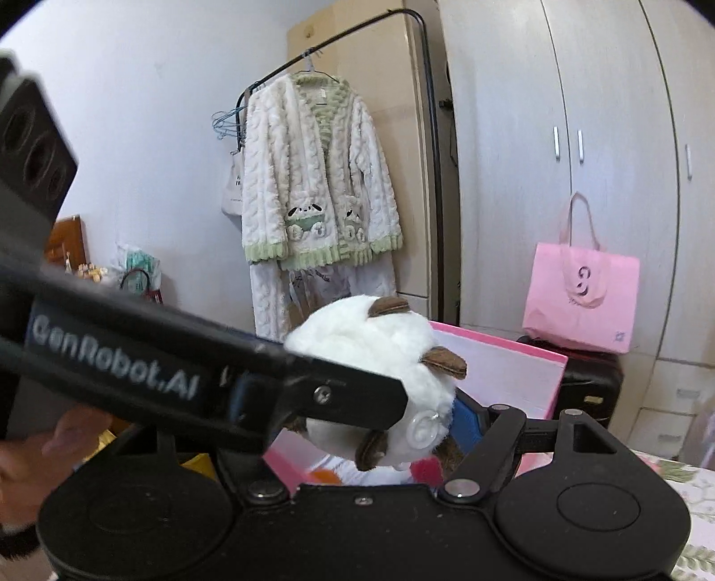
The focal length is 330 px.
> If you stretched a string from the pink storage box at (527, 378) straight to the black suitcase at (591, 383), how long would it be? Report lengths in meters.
about 0.492 m
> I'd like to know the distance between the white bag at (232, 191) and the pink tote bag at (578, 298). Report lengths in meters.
about 1.362 m
